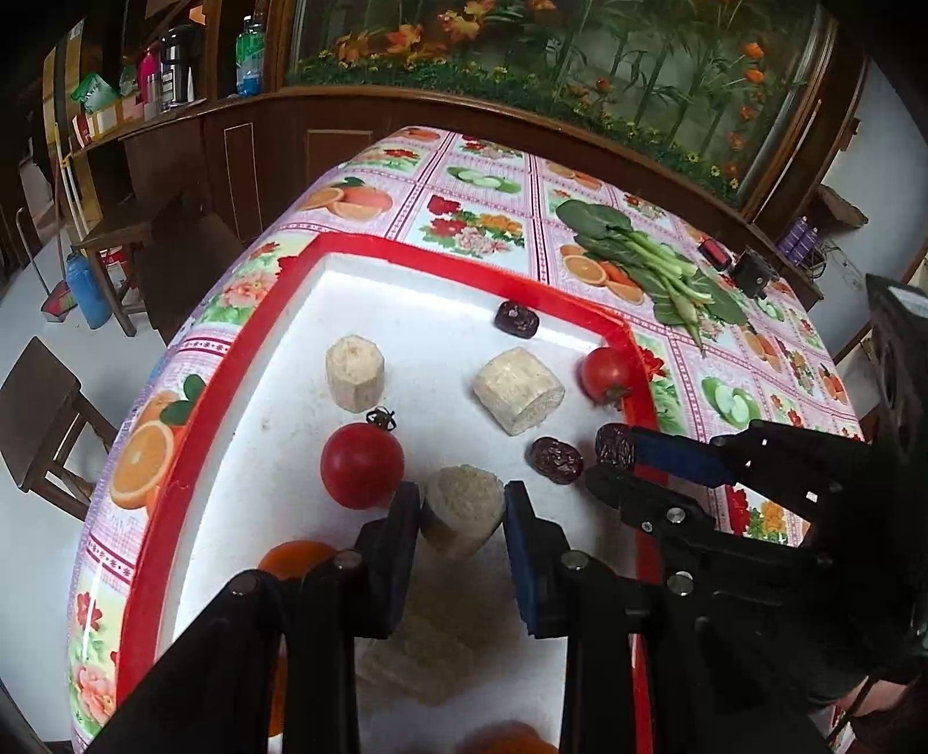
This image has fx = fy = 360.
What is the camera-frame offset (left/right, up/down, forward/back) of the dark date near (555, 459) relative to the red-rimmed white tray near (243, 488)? Right: 13.4 centimeters, up: 1.0 centimeters and forward: 2.7 centimeters
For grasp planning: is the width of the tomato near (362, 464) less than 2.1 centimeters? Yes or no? No
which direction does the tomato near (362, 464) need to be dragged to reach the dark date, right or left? Right
